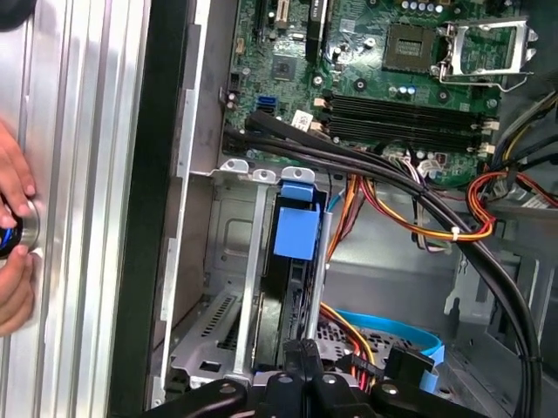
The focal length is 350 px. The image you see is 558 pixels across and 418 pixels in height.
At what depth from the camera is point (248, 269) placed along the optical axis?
0.189 metres

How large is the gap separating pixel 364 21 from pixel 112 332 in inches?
15.57

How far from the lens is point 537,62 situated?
272 mm

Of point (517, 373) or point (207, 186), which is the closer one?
point (517, 373)

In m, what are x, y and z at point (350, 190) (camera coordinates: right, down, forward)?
(0.055, -0.017, 0.263)

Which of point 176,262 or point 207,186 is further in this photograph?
point 207,186

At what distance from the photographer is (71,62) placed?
346 mm

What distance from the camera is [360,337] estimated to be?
21.0 centimetres

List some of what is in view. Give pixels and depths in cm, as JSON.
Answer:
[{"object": "disk", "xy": [296, 239], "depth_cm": 18.4}, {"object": "drive cage", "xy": [228, 252], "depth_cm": 34.4}, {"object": "round button", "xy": [22, 230], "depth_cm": 34.5}]

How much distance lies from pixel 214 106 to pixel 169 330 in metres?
0.192

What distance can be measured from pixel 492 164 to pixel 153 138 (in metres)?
0.284

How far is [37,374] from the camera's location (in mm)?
366

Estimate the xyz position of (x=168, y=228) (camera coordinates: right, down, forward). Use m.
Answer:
(-0.057, 0.008, 0.177)

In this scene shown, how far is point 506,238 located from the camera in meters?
0.270

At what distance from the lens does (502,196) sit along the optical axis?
0.980 ft

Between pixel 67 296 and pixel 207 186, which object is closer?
pixel 207 186

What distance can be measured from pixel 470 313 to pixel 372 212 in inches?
4.73

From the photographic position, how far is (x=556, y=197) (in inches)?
12.22
